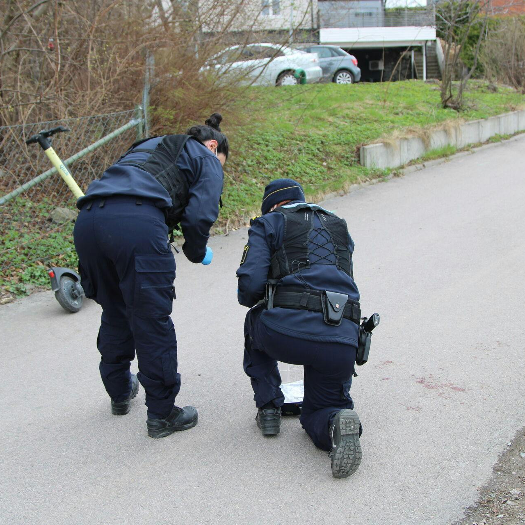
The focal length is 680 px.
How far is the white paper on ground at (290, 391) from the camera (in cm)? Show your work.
Edges: (281, 390), (304, 390)
Real size ≈ 14.4 cm
Apparent size = 304 - 281 = 23 px
Depth = focal length × real size / apparent size = 680 × 14.4 / 23 = 425.7 cm
